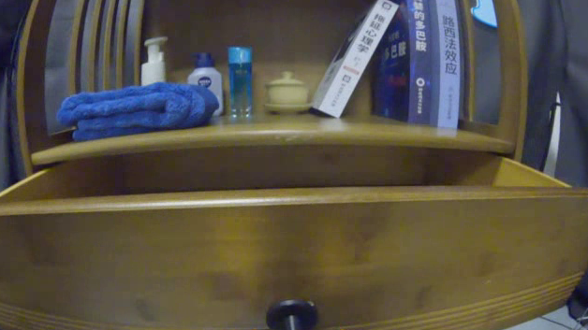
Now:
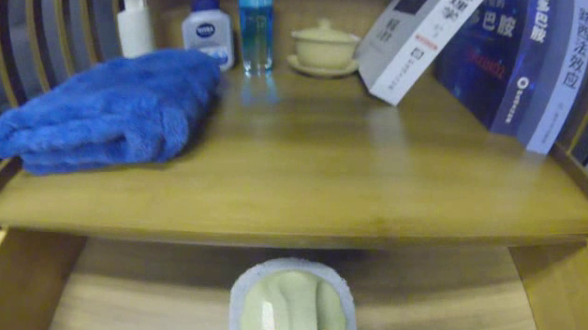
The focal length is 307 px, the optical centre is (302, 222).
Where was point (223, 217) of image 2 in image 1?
[229, 132]
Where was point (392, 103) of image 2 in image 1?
[336, 115]
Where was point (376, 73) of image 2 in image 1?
[322, 97]
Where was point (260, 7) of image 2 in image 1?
[243, 64]
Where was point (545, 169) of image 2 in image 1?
[457, 134]
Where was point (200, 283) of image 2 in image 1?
hidden
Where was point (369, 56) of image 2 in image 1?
[318, 95]
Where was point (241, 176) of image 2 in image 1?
[238, 127]
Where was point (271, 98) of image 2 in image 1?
[252, 118]
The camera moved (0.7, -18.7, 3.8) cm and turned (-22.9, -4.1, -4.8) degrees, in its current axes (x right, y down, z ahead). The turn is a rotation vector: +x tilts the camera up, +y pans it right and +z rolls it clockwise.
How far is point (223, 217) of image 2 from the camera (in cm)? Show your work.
Match in image 1: (229, 132)
Lens distortion: too large to triangulate
Depth ≈ 16.5 cm
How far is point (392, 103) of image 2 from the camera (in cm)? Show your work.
Match in image 1: (336, 115)
Lens distortion: too large to triangulate
Depth ≈ 27.8 cm
